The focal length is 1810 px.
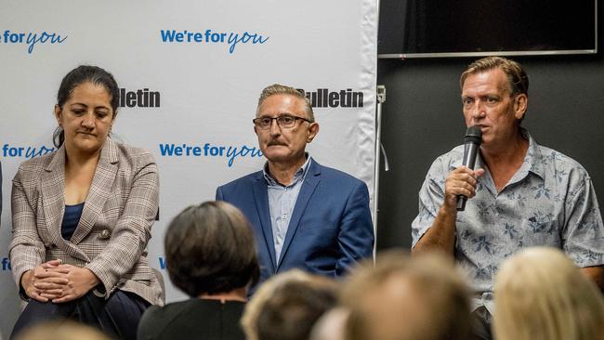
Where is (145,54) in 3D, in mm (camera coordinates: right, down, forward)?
(-791, -585, 9125)

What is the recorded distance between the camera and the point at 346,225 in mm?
7758

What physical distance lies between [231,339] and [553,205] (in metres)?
2.91

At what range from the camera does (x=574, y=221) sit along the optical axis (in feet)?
23.9

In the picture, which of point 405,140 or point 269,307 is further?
point 405,140

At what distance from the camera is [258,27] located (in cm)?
903

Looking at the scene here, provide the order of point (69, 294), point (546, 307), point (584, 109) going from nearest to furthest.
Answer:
point (546, 307) < point (69, 294) < point (584, 109)

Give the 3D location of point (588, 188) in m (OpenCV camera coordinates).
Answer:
(1.17, 0.07, 7.37)

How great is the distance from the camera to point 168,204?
9.09 metres

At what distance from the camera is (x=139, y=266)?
797 cm

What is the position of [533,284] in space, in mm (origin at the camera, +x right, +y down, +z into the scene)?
(395, 196, 3078)

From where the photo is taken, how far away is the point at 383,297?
7.82 ft

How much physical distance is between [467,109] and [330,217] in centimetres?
75

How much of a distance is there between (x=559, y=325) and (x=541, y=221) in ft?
14.1

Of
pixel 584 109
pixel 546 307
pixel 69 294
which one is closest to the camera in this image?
pixel 546 307

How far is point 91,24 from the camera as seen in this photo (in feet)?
30.1

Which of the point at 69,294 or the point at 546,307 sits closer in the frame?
the point at 546,307

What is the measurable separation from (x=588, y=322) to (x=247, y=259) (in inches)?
72.6

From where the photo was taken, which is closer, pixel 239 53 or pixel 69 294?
pixel 69 294

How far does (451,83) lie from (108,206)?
214cm

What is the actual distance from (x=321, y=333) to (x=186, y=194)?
6.42m

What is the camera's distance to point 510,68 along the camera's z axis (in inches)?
305

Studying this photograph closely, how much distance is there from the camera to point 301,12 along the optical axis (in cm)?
895
